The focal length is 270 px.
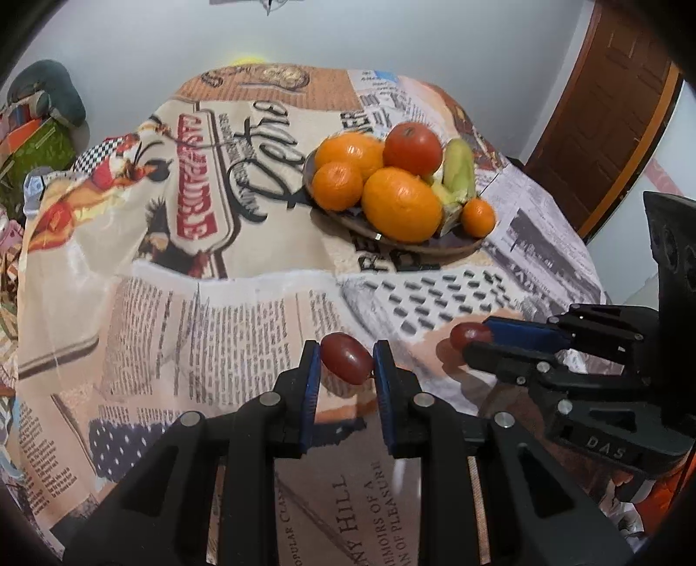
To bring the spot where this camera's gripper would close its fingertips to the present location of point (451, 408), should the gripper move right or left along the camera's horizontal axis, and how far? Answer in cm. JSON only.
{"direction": "right", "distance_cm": 3.2}

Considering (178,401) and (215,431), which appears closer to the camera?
(215,431)

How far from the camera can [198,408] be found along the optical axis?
110mm

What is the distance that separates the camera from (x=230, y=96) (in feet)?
1.07

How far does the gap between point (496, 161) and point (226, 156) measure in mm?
434

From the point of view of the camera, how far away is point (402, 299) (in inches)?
7.33

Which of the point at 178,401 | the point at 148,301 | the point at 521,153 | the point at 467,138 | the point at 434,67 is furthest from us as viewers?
the point at 521,153

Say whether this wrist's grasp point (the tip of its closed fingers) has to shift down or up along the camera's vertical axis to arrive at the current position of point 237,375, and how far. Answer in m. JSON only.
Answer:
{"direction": "down", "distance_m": 0.019}

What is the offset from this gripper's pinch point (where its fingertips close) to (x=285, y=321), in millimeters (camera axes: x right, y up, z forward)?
(-39, 9, 32)

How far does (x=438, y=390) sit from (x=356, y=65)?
140.0 centimetres

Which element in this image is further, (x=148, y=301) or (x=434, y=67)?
(x=434, y=67)

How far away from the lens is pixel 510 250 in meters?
0.26

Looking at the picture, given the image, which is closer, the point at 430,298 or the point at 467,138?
the point at 430,298

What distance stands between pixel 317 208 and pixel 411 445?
7.70 inches

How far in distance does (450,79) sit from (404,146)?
1516 millimetres

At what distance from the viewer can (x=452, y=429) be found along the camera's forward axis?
62mm

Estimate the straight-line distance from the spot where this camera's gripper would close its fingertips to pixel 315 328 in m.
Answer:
0.04

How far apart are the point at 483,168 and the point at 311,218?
0.978 ft

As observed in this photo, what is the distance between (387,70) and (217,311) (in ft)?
4.71

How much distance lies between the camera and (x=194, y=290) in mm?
162

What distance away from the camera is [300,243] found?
0.655ft

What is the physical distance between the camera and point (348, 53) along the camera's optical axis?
0.93m

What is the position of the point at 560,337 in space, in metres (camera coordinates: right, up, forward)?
(0.121, -0.033, 0.116)

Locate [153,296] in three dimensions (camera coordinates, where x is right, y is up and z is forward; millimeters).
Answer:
(-123, -10, 137)

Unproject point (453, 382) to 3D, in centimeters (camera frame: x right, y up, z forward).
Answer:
(6.7, -6.5, 15.1)

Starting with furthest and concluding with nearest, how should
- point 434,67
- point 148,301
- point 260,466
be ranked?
point 434,67, point 148,301, point 260,466

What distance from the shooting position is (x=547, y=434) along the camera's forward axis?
7.3cm
